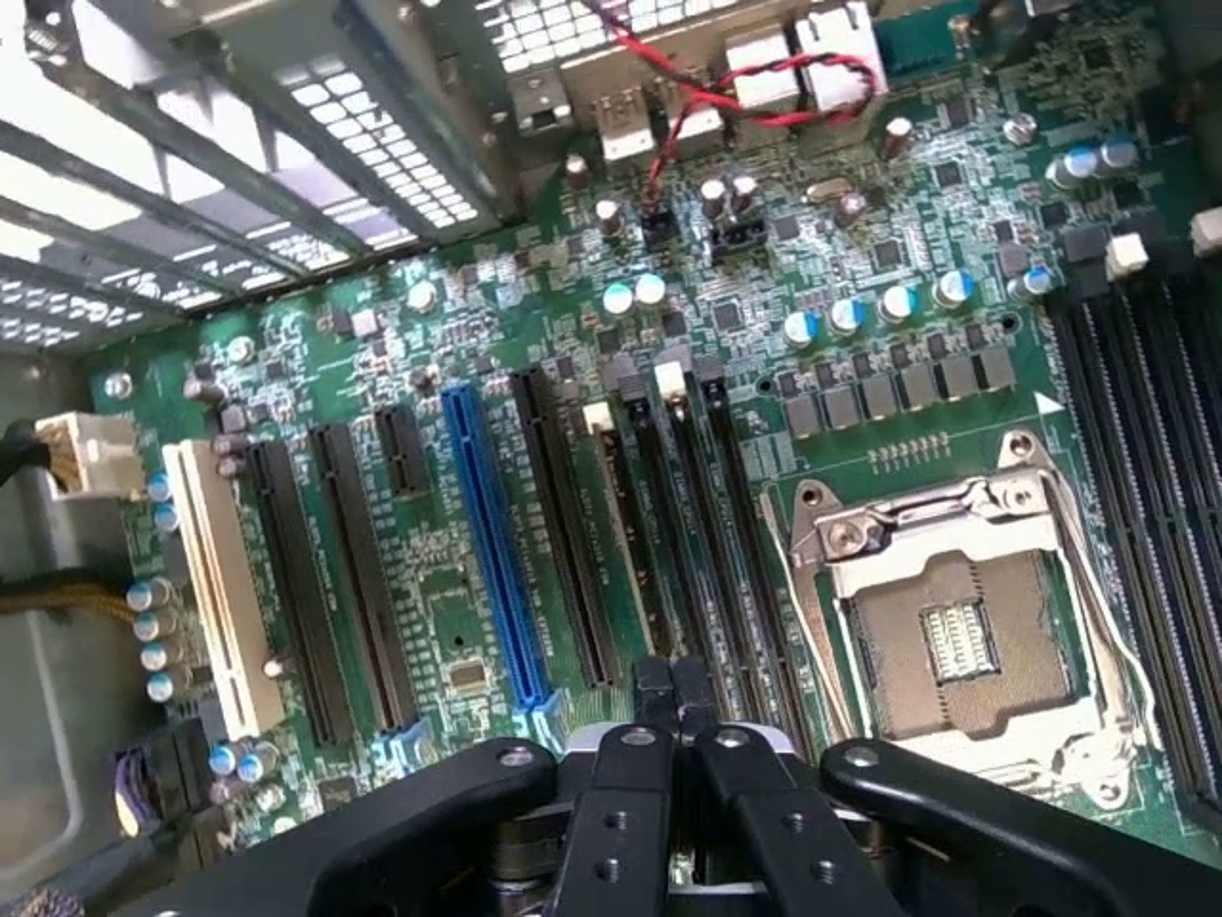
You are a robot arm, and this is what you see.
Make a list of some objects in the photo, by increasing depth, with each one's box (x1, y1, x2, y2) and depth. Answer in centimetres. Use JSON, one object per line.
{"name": "cylindrical capacitor", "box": [1008, 266, 1056, 300], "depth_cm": 19.0}
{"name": "cylindrical capacitor", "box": [1046, 147, 1098, 191], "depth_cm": 19.1}
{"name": "cylindrical capacitor", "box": [880, 117, 915, 162], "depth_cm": 19.2}
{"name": "cylindrical capacitor", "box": [834, 191, 869, 229], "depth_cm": 19.3}
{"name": "cylindrical capacitor", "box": [934, 269, 976, 309], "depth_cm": 19.3}
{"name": "cylindrical capacitor", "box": [878, 285, 918, 323], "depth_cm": 19.5}
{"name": "cylindrical capacitor", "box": [829, 298, 867, 334], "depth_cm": 19.6}
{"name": "cylindrical capacitor", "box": [699, 178, 727, 220], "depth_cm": 19.6}
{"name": "cylindrical capacitor", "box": [783, 311, 819, 350], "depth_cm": 19.7}
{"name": "cylindrical capacitor", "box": [594, 199, 624, 237], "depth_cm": 20.1}
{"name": "black expansion slot", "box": [701, 376, 817, 760], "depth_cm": 20.2}
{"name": "black expansion slot", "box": [510, 365, 619, 688], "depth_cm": 20.4}
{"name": "green computer motherboard", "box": [92, 4, 1222, 865], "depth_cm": 20.4}
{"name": "black expansion slot", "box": [666, 394, 769, 722], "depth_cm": 20.4}
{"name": "blue expansion slot", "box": [441, 384, 552, 711], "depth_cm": 20.6}
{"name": "black expansion slot", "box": [309, 424, 418, 730], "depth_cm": 21.1}
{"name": "black expansion slot", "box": [246, 441, 355, 747], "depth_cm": 21.5}
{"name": "cylindrical capacitor", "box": [237, 741, 281, 783], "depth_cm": 21.6}
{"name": "cylindrical capacitor", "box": [147, 667, 193, 703], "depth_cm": 21.7}
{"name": "cylindrical capacitor", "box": [183, 376, 227, 405], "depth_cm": 21.7}

